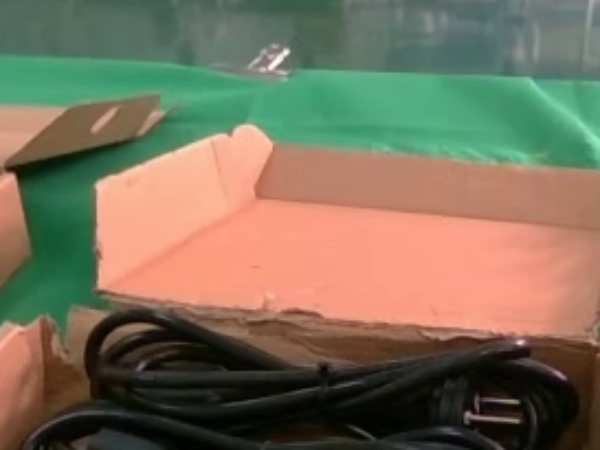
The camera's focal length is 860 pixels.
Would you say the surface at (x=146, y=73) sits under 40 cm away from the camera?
no
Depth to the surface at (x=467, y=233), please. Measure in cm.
47.6 cm
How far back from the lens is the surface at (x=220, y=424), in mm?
328 mm
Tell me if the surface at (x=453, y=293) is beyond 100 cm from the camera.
no
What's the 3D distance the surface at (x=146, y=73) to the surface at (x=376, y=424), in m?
0.534 m
